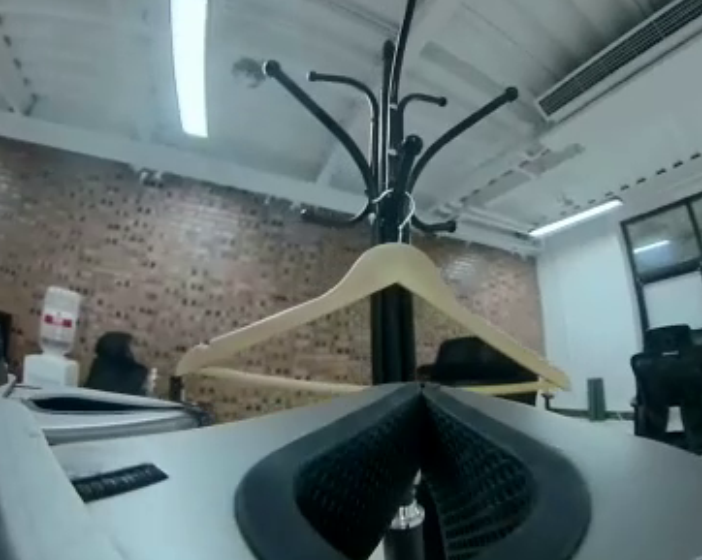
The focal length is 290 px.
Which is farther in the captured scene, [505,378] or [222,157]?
[222,157]

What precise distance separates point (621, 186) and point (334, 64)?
420.6 cm

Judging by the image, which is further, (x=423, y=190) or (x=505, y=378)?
(x=423, y=190)

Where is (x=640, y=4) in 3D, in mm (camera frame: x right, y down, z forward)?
(1928, -1902, 837)

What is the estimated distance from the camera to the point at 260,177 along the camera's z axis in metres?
3.137

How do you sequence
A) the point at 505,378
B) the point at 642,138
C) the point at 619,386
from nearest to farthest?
the point at 505,378
the point at 642,138
the point at 619,386

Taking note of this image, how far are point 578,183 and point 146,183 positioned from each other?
518.6 cm

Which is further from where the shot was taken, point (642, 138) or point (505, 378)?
point (642, 138)

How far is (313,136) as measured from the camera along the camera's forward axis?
291.8 centimetres

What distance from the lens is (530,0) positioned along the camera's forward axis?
1.175 m

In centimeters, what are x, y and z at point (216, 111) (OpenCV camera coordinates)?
(-142.6, -162.3, 262.2)

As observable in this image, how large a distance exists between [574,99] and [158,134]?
4.005m

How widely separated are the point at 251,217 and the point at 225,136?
0.998m

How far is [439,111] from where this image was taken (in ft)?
7.819

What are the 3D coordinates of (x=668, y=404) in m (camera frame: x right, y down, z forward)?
(2.184, 1.029, 1.306)

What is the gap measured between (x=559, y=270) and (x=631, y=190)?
1850 millimetres

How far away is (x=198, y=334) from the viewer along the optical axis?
2591mm

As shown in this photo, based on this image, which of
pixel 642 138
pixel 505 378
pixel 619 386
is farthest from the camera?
pixel 619 386

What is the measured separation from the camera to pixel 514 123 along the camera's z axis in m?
2.321

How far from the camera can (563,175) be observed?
2.927 meters

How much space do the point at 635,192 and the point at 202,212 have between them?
5.753 m

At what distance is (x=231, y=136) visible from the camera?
9.835ft

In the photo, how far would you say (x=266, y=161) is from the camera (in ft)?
11.188
